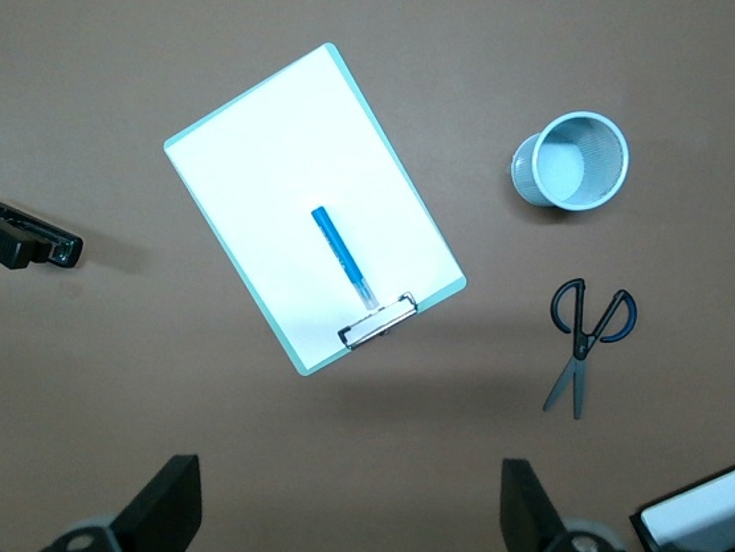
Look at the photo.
**Question:** Can you tell how far the spot at x=648, y=256 is from the camera? (Unit: mm)
**Answer:** About 563 mm.

**Question:** What's the distance to the spot at x=1, y=321 from the camera position? (Unit: mm)
**Answer:** Roughly 619 mm.

**Question:** Between the spot at x=648, y=256 and the spot at x=608, y=336, what's the distance? (Unit: mm)
**Answer:** 101 mm or so.

